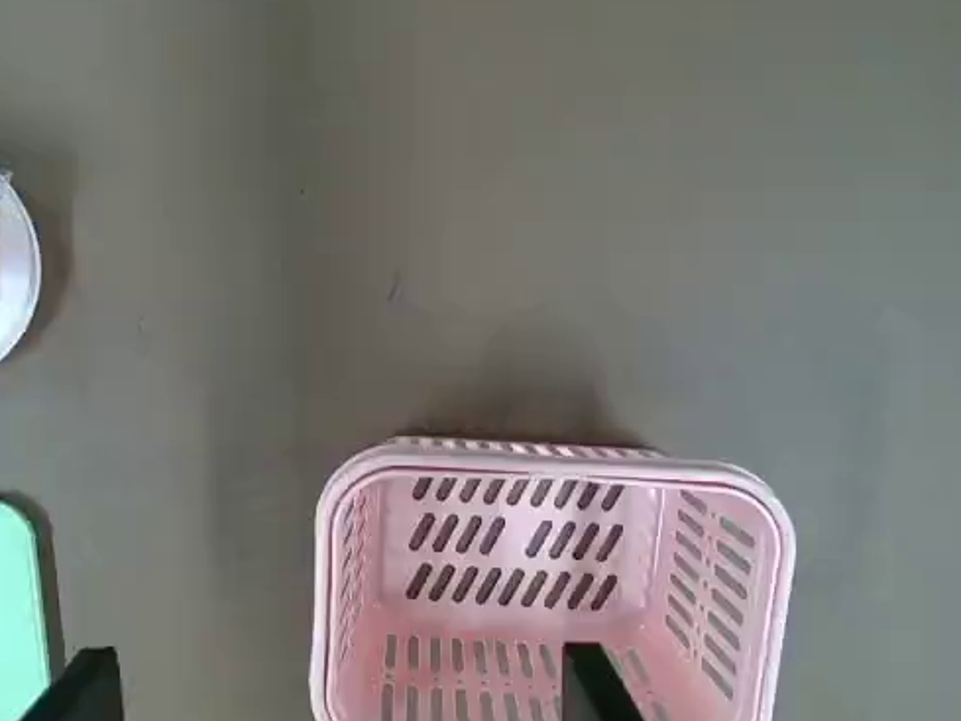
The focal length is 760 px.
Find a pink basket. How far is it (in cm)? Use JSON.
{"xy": [472, 556], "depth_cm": 59.8}
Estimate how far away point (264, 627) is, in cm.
61.5
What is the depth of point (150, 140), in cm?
56.0
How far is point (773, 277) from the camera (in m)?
0.554
